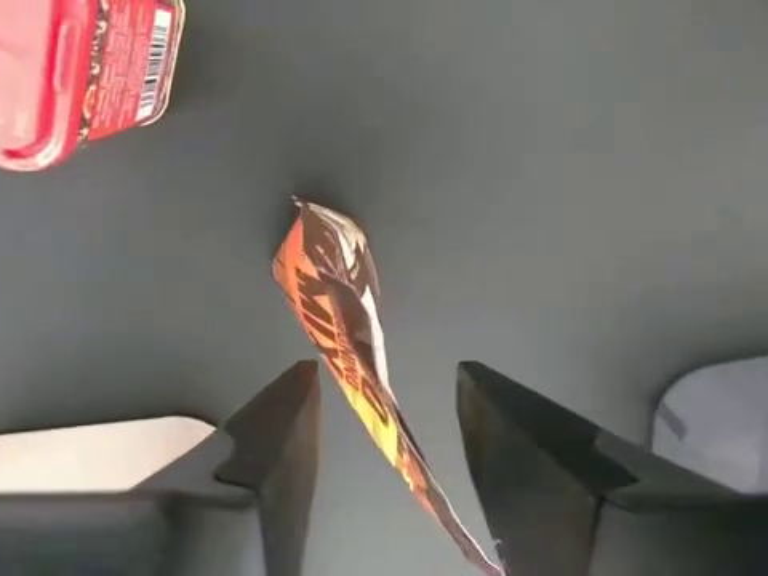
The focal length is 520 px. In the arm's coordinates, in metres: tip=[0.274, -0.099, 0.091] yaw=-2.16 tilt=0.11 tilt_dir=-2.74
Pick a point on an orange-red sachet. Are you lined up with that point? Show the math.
Orange-red sachet: at (357, 360)
Spot straight below the gripper: (371, 339)
Error right in the picture ≈ -0.003 m
Error up in the picture ≈ -0.004 m
Picture right, in the arm's axes = (cos(yaw), sin(yaw)) = (cos(-2.16), sin(-2.16)) = (-0.556, -0.831)
Picture up, in the arm's axes = (-sin(yaw), cos(yaw)) = (0.831, -0.556)
Move = error right * picture right + error up * picture up = -0.003 * (-0.556, -0.831) + (-0.004) * (0.831, -0.556) = (-0.002, 0.005) m
Target = tip + move = (0.274, -0.099) + (-0.002, 0.005) = (0.272, -0.094) m
Distance to move = sqrt((-0.002)^2 + 0.005^2) = 0.005 m
Lined up (within 0.02 m)? 0.005 < 0.02, so yes
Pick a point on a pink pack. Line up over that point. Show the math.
Pink pack: at (4, 72)
Spot straight below the gripper: (371, 339)
Error right in the picture ≈ -0.071 m
Error up in the picture ≈ 0.060 m
Picture right, in the arm's axes = (cos(yaw), sin(yaw)) = (cos(-2.16), sin(-2.16)) = (-0.556, -0.831)
Picture up, in the arm's axes = (-sin(yaw), cos(yaw)) = (0.831, -0.556)
Move = error right * picture right + error up * picture up = -0.071 * (-0.556, -0.831) + 0.060 * (0.831, -0.556) = (0.089, 0.026) m
Target = tip + move = (0.274, -0.099) + (0.089, 0.026) = (0.363, -0.073) m
Distance to move = sqrt(0.089^2 + 0.026^2) = 0.093 m
Lined up before moving (within 0.02 m)? 0.093 >= 0.02, so no
